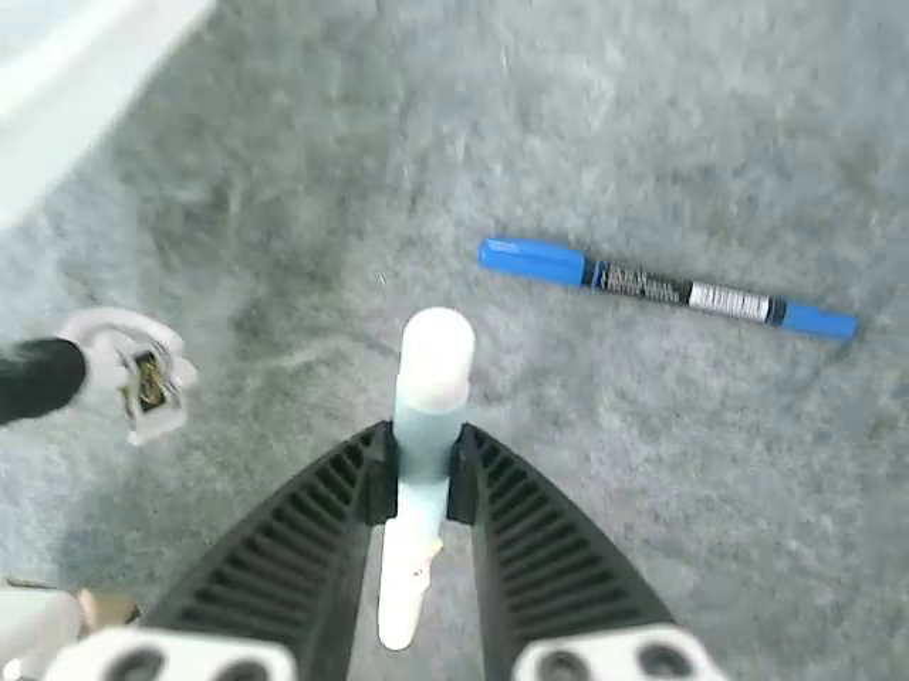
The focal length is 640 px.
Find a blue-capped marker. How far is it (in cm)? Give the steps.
Pixel: (531, 258)
Edge pixels: (479, 248), (855, 323)
Apparent size = sqrt((855 - 479)^2 + (323 - 248)^2) = 383 px
True size: about 14.0 cm
Distance from the camera = focal length * true size / apparent size = 640 * 14.0 / 383 = 23.4 cm
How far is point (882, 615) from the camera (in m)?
0.247
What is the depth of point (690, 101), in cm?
23.6
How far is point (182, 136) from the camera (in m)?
0.261
